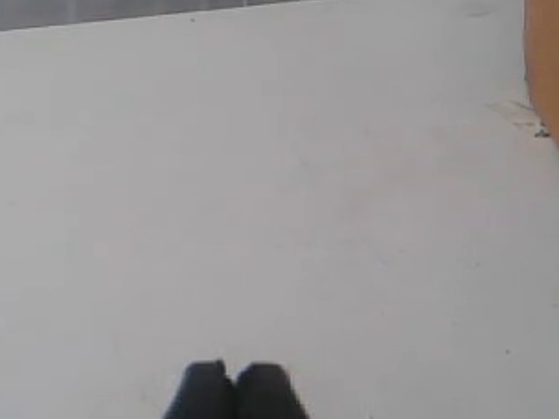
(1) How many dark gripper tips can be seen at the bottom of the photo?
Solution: There are two dark gripper tips.
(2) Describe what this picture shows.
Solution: A mostly bare, pale surface with a few small marks, part of a brown object at the right edge, a grey strip along the top left, and the dark tips of a gripper at the bottom.
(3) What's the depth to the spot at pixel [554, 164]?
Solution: ~49.7 cm
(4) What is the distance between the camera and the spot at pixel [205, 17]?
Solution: ~71.1 cm
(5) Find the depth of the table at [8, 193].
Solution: ~49.0 cm
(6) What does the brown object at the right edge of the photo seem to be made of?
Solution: Possibly cardboard or wood
